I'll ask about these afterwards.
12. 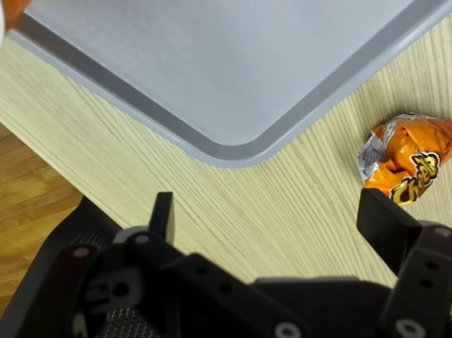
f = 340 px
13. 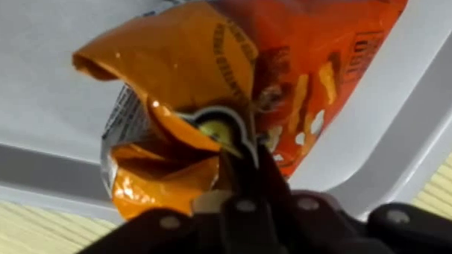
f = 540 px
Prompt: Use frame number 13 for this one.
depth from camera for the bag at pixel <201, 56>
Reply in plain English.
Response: Close to 5.7 inches.

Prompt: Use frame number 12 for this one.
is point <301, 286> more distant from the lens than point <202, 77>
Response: no

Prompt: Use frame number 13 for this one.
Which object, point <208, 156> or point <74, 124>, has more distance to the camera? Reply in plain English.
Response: Point <74, 124>, it's more distant.

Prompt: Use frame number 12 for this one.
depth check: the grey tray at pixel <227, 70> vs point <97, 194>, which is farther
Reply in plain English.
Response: I think point <97, 194>.

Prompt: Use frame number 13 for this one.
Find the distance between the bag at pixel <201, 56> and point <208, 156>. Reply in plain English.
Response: 1.2 inches or so.

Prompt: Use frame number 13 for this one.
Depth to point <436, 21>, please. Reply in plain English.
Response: The camera is 8.3 inches from point <436, 21>.

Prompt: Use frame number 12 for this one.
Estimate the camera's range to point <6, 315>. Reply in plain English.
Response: Approximately 20.8 inches.

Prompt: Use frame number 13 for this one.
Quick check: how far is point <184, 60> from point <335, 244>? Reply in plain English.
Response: They're about 2.5 inches apart.

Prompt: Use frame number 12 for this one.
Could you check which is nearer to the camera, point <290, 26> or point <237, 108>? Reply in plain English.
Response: The closer one is point <290, 26>.

